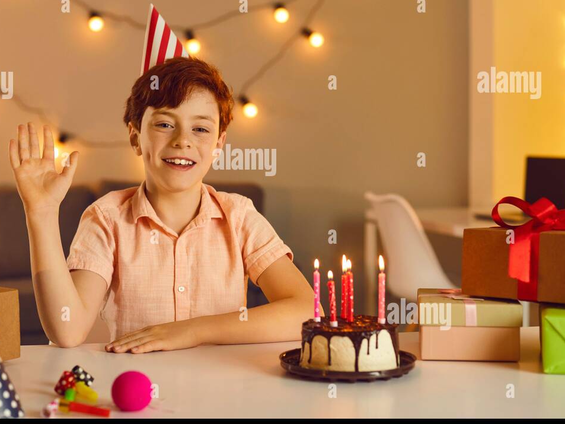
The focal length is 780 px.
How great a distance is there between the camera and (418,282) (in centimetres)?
298

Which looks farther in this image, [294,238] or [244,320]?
[294,238]

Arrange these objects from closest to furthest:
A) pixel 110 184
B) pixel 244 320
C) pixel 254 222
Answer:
pixel 244 320
pixel 254 222
pixel 110 184

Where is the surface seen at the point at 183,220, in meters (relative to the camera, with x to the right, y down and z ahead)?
(-0.21, 0.02, 1.64)

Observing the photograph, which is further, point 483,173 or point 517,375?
point 483,173

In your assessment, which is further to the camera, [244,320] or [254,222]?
[254,222]

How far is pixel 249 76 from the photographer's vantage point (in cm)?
375

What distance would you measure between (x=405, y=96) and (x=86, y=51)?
61.4 inches

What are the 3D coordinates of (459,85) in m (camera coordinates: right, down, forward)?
(0.88, -0.63, 3.91)

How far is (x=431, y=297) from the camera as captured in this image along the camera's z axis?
48.2 inches

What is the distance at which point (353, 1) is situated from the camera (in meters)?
3.78

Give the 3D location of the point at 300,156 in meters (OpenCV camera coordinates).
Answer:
(0.09, -0.27, 3.81)

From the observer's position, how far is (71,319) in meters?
1.32

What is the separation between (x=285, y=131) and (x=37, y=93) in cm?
119

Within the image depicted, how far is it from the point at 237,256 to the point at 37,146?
21.1 inches

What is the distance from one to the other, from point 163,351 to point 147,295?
0.34m

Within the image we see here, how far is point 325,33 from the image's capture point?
149 inches

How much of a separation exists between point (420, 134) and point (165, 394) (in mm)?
3073

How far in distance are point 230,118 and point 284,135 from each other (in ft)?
6.94

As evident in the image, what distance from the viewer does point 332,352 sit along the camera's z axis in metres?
1.08

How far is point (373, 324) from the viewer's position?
1124 millimetres

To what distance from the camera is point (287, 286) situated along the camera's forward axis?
1.57 meters

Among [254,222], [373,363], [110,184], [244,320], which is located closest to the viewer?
[373,363]
